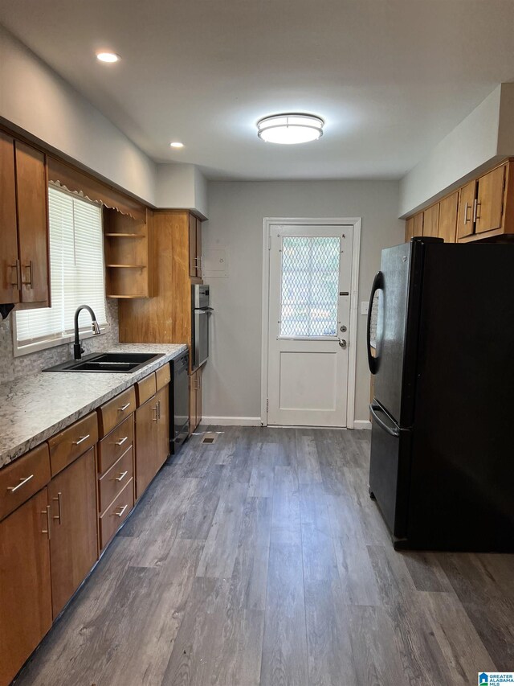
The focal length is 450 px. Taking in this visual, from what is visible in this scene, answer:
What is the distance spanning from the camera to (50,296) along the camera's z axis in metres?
2.24

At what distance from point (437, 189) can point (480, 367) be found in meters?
1.51

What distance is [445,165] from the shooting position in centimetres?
302

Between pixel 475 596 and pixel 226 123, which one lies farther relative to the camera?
pixel 226 123

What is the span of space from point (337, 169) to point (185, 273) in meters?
1.62

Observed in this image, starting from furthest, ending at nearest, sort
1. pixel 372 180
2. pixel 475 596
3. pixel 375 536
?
pixel 372 180 > pixel 375 536 > pixel 475 596

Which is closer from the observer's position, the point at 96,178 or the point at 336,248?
the point at 96,178

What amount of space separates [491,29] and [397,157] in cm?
178

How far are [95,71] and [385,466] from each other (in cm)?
261

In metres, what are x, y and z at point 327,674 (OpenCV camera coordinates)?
(0.26, 1.23, 1.67)

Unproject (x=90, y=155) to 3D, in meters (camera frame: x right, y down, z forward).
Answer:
(-0.94, -1.06, 2.53)

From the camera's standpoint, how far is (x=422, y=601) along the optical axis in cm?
207

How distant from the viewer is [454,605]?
2.04 m

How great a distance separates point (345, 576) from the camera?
2.25 m

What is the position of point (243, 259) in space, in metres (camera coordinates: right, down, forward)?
(-0.13, -0.84, 4.48)

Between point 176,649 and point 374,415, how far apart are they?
1698 millimetres

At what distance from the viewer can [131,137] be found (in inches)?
123

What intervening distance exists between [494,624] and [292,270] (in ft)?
10.6

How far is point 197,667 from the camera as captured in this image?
168cm

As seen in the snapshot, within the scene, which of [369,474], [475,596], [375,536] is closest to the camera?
[475,596]

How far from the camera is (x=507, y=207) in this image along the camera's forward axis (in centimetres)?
235

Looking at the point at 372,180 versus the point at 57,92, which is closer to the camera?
the point at 57,92

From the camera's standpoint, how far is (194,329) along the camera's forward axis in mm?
3990
